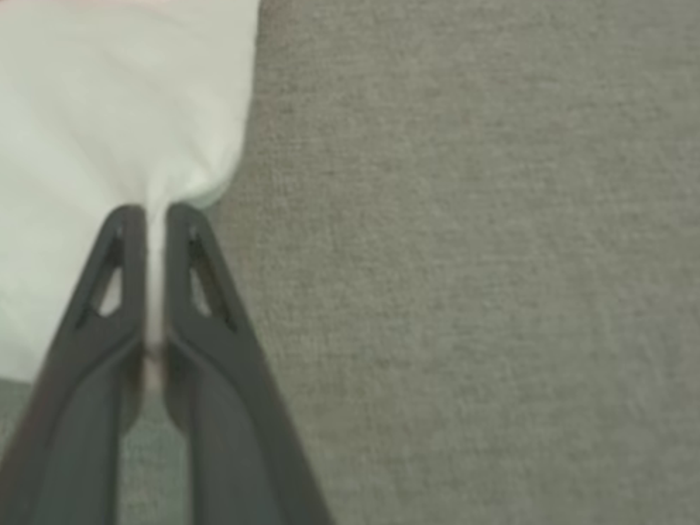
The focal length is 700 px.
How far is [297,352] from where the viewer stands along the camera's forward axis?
0.16m

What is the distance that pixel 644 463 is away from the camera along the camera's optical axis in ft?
0.57

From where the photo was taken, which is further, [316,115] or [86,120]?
[316,115]

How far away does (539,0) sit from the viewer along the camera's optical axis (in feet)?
0.70

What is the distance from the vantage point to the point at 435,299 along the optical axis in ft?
0.57

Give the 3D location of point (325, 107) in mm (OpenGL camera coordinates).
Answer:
(-6, 41, -187)

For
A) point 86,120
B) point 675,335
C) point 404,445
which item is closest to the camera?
point 86,120

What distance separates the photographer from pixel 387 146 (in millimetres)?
186

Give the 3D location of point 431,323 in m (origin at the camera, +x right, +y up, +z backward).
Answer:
(0.018, -0.014, -0.173)

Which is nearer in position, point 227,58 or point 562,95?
point 227,58

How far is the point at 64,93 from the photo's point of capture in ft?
0.46

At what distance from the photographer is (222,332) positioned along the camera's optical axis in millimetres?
80

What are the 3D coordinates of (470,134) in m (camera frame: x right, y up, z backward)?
(0.031, 0.034, -0.193)

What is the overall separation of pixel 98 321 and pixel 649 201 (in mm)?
157

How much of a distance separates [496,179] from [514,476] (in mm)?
70

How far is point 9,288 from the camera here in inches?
4.70

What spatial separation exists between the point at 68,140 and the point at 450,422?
0.339ft

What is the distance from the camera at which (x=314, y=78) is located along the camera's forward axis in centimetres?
18.9

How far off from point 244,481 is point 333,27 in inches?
6.19

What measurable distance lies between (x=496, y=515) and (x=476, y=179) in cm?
7.8

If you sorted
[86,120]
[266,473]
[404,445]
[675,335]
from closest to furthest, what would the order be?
[266,473] → [86,120] → [404,445] → [675,335]

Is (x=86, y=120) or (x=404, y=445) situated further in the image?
(x=404, y=445)

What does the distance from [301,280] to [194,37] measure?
0.209 feet
